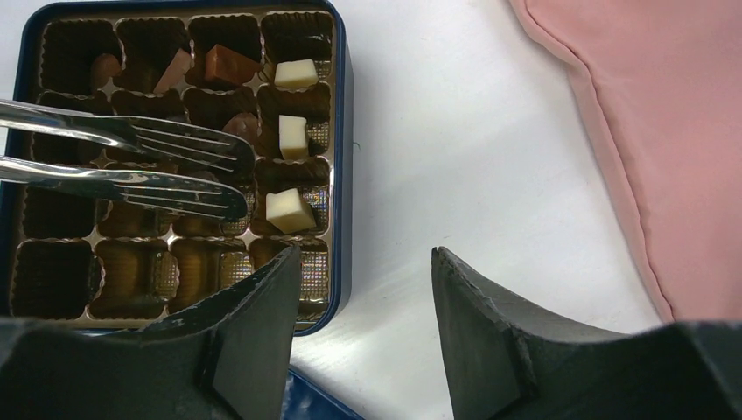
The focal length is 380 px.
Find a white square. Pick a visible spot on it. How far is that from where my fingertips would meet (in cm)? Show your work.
Where the fingertips would meet: pixel (365, 254), depth ~ 15.0 cm
White square: pixel (290, 210), depth ~ 21.0 cm
Ahead = object depth - fingertip depth = 21.0 - 15.0 = 6.0 cm
Right of the fingertips ~ -4.2 cm
Down from the fingertips ~ -1.7 cm
Straight-line distance = sqrt(ahead**2 + right**2 + down**2) = sqrt(6.0**2 + (-4.2)**2 + (-1.7)**2) = 7.5 cm
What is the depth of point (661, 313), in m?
0.225
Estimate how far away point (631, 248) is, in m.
0.232
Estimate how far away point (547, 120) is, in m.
0.249
